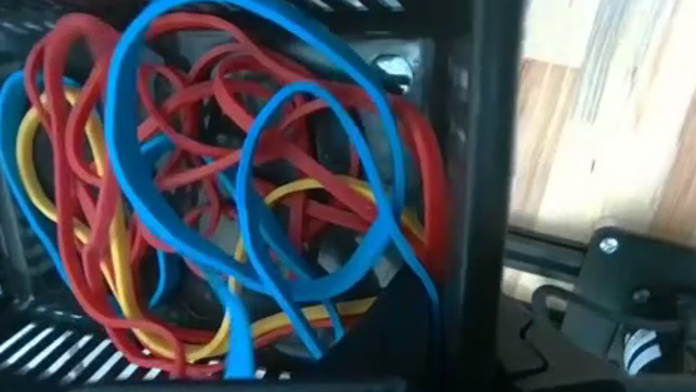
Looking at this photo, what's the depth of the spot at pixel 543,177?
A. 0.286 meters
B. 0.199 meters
A
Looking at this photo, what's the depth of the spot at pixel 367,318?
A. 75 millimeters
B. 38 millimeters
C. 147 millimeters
A
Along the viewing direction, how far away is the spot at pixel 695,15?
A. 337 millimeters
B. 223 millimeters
B
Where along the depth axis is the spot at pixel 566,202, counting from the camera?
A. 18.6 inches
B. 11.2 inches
B
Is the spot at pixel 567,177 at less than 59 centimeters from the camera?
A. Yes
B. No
A
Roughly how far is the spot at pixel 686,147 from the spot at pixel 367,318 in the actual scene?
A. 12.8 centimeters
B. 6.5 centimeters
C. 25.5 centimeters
C
